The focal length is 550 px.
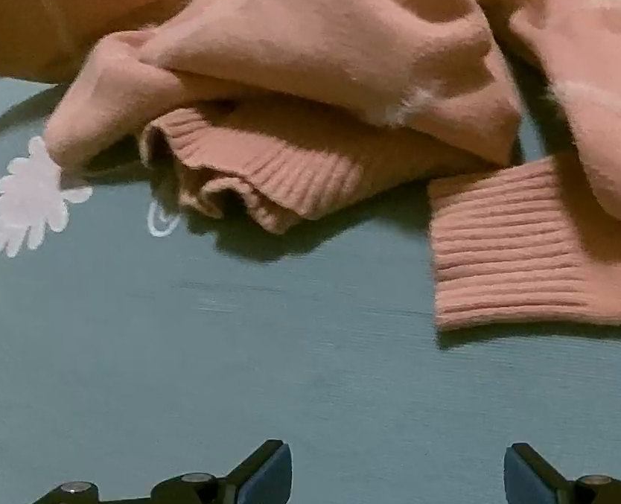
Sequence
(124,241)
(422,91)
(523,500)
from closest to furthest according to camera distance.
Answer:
(523,500) → (422,91) → (124,241)

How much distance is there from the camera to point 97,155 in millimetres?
366

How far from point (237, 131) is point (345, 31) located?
85 millimetres

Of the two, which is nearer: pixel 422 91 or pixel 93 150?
pixel 422 91

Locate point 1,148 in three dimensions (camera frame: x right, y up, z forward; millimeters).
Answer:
(-291, 103, 455)

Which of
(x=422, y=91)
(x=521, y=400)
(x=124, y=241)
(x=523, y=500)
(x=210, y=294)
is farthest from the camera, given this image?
(x=124, y=241)

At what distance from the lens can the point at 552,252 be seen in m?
0.195

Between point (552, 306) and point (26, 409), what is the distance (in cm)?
26.8

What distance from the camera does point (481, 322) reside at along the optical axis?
194mm

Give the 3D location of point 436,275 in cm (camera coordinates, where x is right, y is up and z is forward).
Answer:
(4.8, -0.9, 20.8)

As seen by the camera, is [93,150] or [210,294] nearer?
[210,294]

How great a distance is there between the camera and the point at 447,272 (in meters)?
0.207

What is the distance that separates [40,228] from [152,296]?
0.455 feet

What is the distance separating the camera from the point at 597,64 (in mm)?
225

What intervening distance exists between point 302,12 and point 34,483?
0.844 ft

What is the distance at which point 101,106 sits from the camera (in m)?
0.325

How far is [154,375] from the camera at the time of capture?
0.243 metres

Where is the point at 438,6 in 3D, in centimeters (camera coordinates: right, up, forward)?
(4.8, 10.3, 20.9)

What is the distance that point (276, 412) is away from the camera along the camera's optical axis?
0.685ft

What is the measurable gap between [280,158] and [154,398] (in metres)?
0.124

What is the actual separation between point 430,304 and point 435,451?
0.191 feet

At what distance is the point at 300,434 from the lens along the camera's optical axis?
0.200 m
